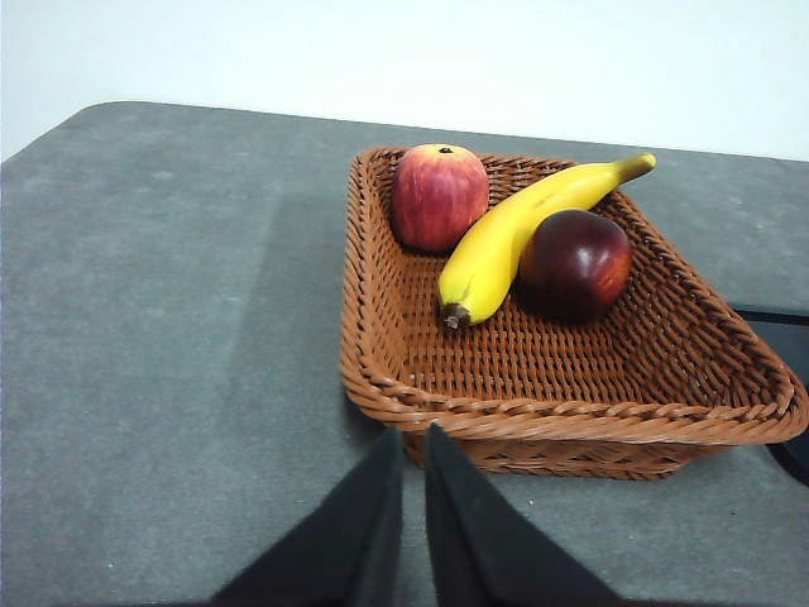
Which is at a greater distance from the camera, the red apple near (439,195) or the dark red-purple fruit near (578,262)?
the red apple
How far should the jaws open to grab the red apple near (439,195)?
6.8 centimetres
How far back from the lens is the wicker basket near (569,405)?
21.7 centimetres
